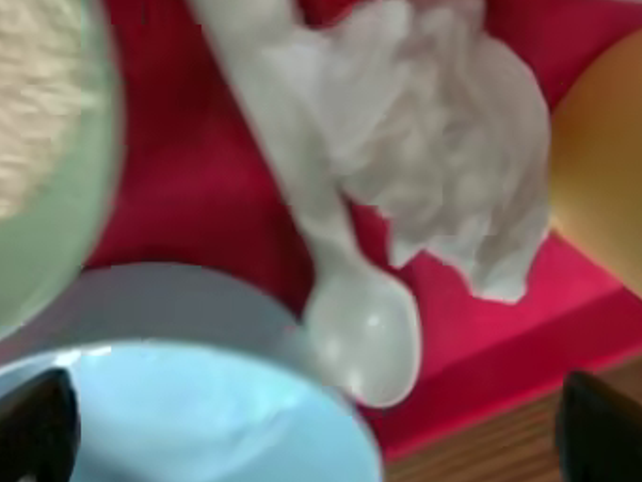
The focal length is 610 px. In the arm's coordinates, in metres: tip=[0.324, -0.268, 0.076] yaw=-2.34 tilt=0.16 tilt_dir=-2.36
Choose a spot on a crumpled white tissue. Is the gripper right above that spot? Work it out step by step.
Crumpled white tissue: pixel (445, 147)
Going straight down, the gripper lands at: (277, 195)
Gap right in the picture ≈ 0.033 m
Gap up in the picture ≈ 0.022 m
Picture right, in the arm's axes = (cos(yaw), sin(yaw)) = (cos(-2.34), sin(-2.34)) = (-0.696, -0.718)
Picture up, in the arm's axes = (-sin(yaw), cos(yaw)) = (0.718, -0.696)
Move = gap right × picture right + gap up × picture up = 0.033 × (-0.696, -0.718) + 0.022 × (0.718, -0.696) = (-0.007, -0.039) m
New position = tip + move = (0.324, -0.268) + (-0.007, -0.039) = (0.317, -0.307) m
Length of the move = √((-0.007)² + (-0.039)²) = 0.040 m
Lined up (within 0.02 m)? 0.040 ≥ 0.02, so no
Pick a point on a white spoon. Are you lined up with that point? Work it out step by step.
White spoon: pixel (287, 164)
Going straight down, the gripper lands at: (277, 195)
Gap right in the picture ≈ 0.002 m
Gap up in the picture ≈ 0.009 m
Picture right, in the arm's axes = (cos(yaw), sin(yaw)) = (cos(-2.34), sin(-2.34)) = (-0.696, -0.718)
Picture up, in the arm's axes = (-sin(yaw), cos(yaw)) = (0.718, -0.696)
Move = gap right × picture right + gap up × picture up = 0.002 × (-0.696, -0.718) + 0.009 × (0.718, -0.696) = (0.005, -0.008) m
New position = tip + move = (0.324, -0.268) + (0.005, -0.008) = (0.329, -0.276) m
Length of the move = √(0.005² + (-0.008)²) = 0.009 m
Lined up (within 0.02 m)? 0.009 < 0.02, so yes
